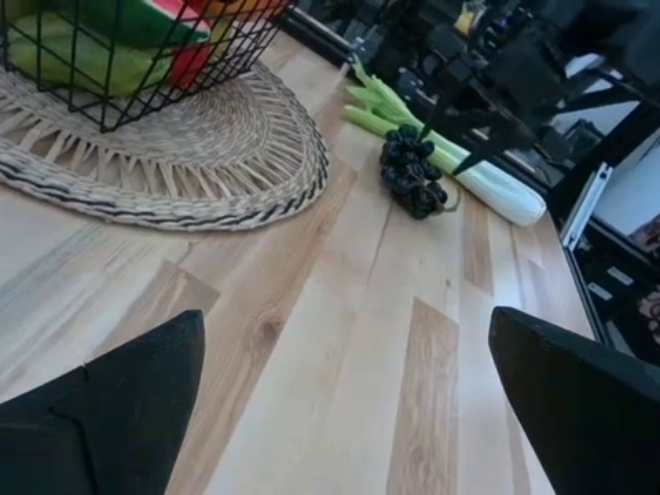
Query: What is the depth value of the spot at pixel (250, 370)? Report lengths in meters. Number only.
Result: 0.239
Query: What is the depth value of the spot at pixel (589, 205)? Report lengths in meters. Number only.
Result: 0.703
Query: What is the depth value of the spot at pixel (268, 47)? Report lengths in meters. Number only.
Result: 0.608
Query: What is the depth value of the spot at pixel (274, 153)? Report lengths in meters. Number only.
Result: 0.404
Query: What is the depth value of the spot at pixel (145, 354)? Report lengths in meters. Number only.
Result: 0.078
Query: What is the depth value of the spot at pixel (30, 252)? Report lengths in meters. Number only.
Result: 0.215
